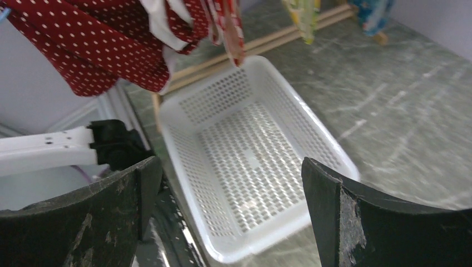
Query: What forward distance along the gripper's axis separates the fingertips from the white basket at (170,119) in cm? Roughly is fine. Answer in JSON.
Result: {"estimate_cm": 27}
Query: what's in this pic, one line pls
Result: A wrist or gripper camera view of a white plastic basket on a grey surface, with colourful fabric hanging above it and dark gripper fingers at the bottom.
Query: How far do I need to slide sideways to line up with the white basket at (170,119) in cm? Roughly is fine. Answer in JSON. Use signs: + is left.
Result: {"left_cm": 15}
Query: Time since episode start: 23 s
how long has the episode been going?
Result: 23 s
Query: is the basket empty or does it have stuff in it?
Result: Looks empty
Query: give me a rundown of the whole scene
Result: A white plastic basket with slotted holes in its base sits on a grey surface between two dark gripper fingers. Pieces of fabric hang above it near a wooden bar, including a dark red one with white dots and some lighter colourful ones. A white and black mechanical part comes in from the left side.
